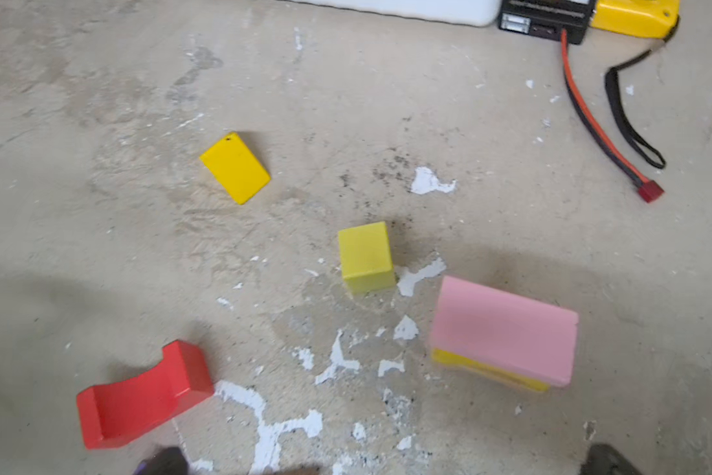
### From the camera's view, is it untrue that the pink block at [512, 332] is not to the right of the yellow cube at [366, 240]?
yes

### Which way should the pink block at [512, 332] slide to get closer to the centre of the photo, right or left?
left

### Using screen coordinates where y increases downward, is the dy needed to move a cursor from the yellow block at [227, 159] to the pink block at [512, 332] positive or negative?
positive

### Advising a photographer using on-camera flash on two matching objects: which risks being overexposed, the yellow block at [227, 159] or the pink block at [512, 332]?
the pink block

### To tow the yellow block at [227, 159] closer to the centre of the photo, which side of it should the rope be tied to, right or left?
right

### Using the usual image convention with the origin at the top-left corner, which has a greater row index: the pink block at [512, 332] or the yellow cube at [366, 240]?
the pink block

